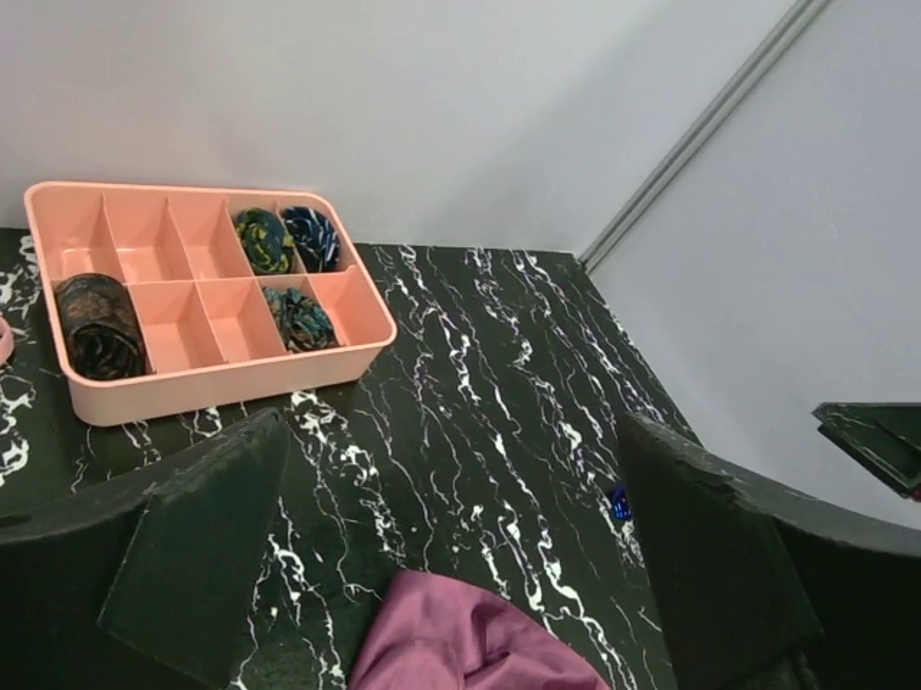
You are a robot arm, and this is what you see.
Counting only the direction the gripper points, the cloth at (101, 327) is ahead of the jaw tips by 223 millimetres.
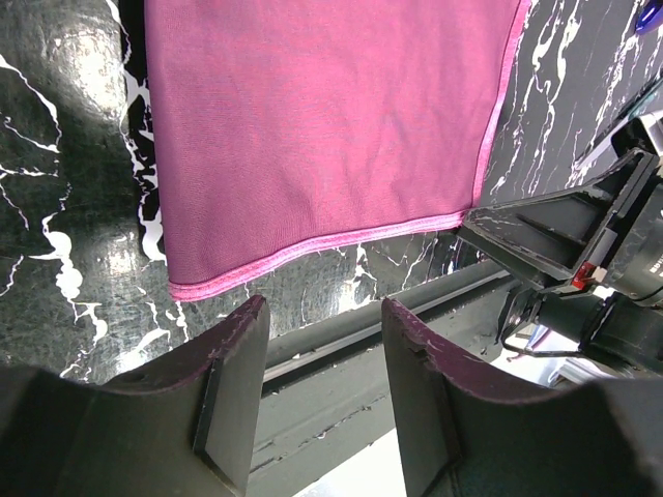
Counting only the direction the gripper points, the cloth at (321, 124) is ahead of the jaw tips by 85 millimetres.
